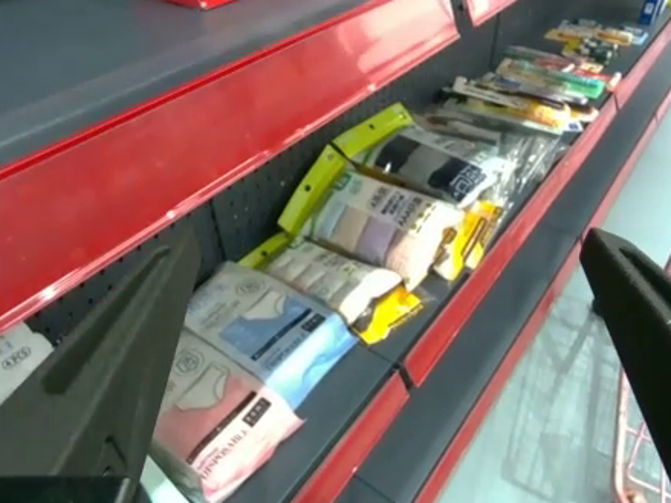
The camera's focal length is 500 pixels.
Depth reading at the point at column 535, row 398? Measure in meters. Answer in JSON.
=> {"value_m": 1.101}
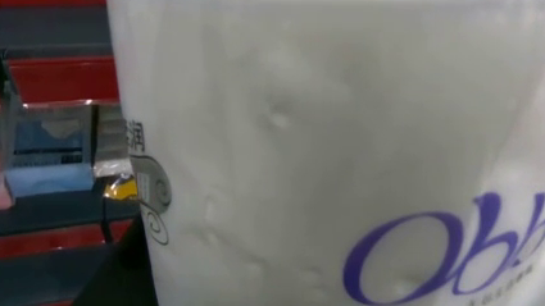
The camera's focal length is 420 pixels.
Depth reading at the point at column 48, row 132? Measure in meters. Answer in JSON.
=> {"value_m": 0.692}
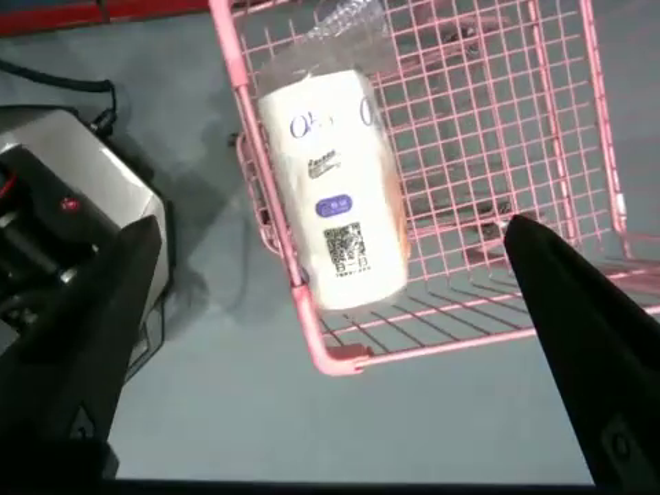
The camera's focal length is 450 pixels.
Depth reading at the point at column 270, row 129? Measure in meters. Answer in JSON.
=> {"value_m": 0.322}
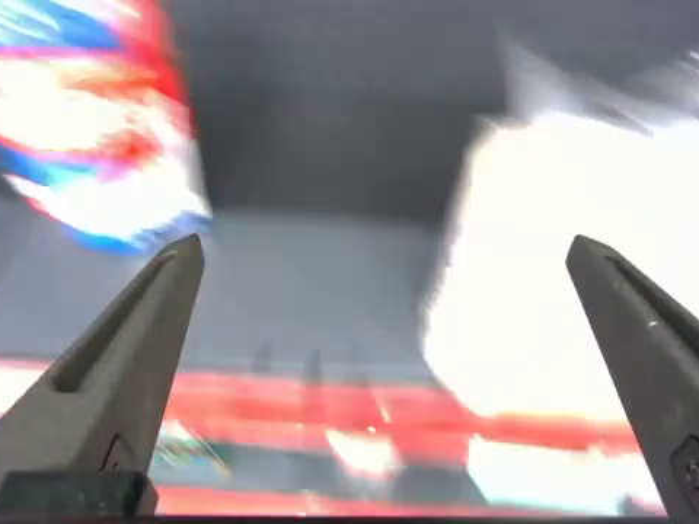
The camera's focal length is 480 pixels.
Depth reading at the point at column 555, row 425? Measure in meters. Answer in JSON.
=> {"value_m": 0.302}
